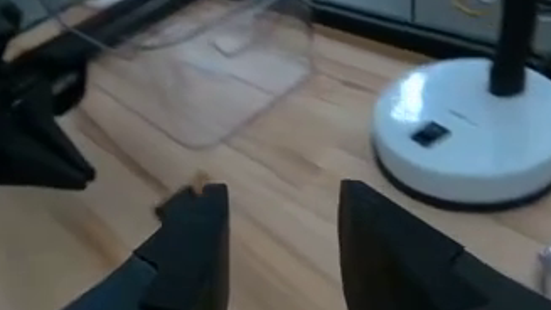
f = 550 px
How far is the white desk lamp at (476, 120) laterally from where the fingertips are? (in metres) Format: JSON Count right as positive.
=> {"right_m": 0.155}
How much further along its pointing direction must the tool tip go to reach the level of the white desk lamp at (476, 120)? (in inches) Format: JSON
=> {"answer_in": 9.1}
